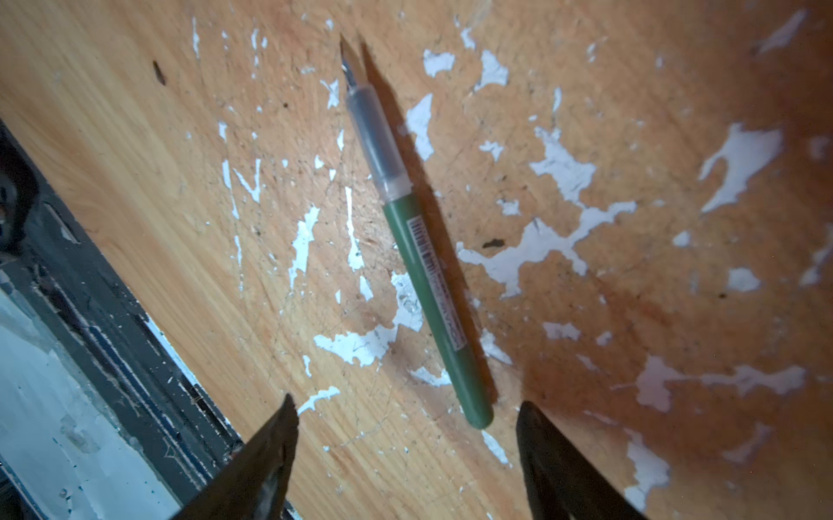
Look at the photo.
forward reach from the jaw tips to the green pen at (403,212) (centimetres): 2.4
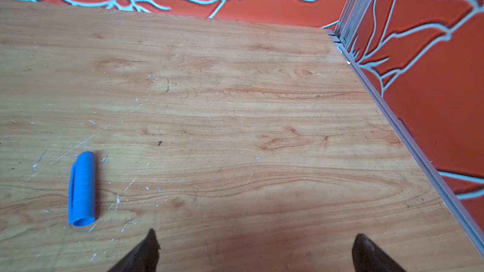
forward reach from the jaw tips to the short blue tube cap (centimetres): 6.8
